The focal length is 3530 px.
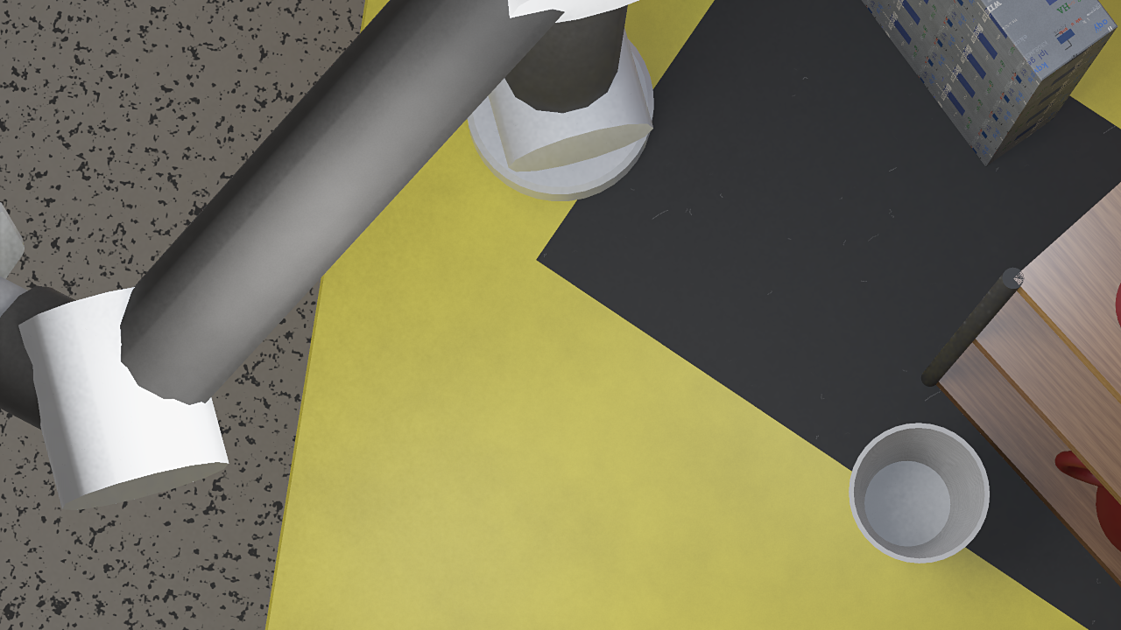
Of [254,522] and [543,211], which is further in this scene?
[254,522]

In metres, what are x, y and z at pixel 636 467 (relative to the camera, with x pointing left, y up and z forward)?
(-0.049, -0.099, 2.281)

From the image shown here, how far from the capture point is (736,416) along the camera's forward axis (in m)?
2.29

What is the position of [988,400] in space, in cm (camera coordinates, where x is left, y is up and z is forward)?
(-27.5, -5.5, 226.9)

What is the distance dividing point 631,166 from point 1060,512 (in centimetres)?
35.5

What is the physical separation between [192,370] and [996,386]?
62.2 cm

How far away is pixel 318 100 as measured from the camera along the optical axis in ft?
5.97

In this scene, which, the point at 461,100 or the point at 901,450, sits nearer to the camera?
the point at 461,100

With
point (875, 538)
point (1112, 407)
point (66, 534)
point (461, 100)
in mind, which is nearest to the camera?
point (461, 100)

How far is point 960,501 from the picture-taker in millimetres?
2250

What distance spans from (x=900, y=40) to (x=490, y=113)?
0.27m

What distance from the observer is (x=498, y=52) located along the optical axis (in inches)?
70.50

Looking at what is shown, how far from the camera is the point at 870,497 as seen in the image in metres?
2.27

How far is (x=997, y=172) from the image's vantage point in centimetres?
230.7

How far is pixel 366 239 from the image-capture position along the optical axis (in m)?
2.30

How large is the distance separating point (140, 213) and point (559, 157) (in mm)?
980

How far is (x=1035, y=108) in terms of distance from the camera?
7.111 feet
